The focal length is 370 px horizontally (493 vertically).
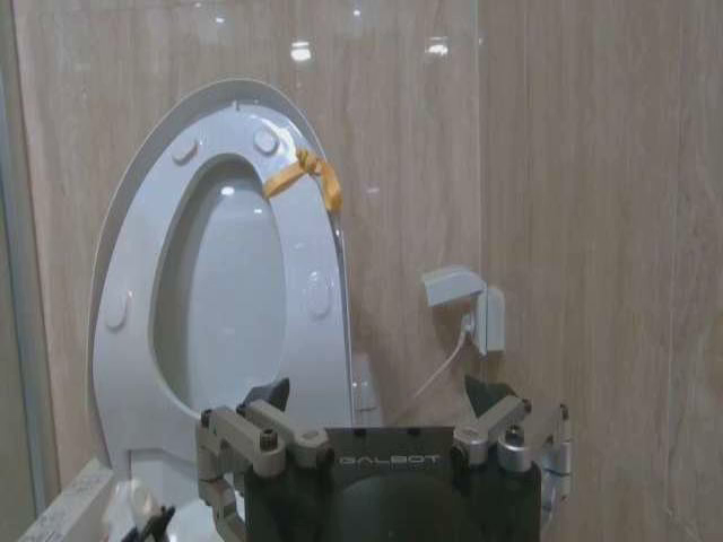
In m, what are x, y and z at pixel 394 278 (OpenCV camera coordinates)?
(0.065, 0.005, 0.801)

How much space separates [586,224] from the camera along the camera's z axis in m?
0.42

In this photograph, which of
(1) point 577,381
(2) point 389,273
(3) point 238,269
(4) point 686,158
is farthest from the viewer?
(2) point 389,273

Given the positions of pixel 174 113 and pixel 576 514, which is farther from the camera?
pixel 174 113

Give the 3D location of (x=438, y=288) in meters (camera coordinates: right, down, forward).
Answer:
(0.135, 0.018, 0.671)

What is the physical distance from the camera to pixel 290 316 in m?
0.48

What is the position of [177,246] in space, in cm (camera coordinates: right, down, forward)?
(-29.0, -3.3, 56.3)

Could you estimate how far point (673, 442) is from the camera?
11.73 inches

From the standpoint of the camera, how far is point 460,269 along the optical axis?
0.74 m

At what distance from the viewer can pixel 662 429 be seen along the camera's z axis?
0.31 meters

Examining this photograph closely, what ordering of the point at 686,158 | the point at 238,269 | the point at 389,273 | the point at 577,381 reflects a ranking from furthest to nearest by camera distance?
the point at 389,273
the point at 238,269
the point at 577,381
the point at 686,158

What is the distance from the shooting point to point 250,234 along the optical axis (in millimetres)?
583

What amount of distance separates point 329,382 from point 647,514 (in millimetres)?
333

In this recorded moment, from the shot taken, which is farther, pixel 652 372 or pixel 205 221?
pixel 205 221

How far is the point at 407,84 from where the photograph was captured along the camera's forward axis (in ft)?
2.62

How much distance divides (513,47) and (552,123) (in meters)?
0.20

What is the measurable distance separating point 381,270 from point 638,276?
0.52 m

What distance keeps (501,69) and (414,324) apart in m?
0.42

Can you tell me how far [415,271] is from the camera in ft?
2.61

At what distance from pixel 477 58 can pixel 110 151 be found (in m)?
0.84

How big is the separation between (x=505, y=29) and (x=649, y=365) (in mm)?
537

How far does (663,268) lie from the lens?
30.7 cm

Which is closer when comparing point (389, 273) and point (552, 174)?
point (552, 174)
